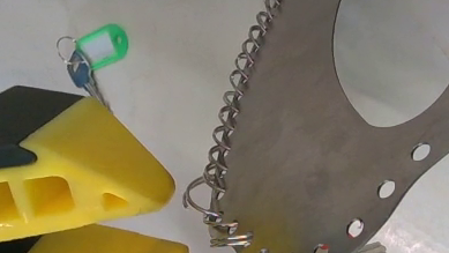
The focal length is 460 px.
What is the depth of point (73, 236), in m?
0.155
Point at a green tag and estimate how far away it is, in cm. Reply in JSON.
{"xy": [103, 46], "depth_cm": 29.3}
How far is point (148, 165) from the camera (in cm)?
12.7
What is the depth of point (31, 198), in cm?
11.2
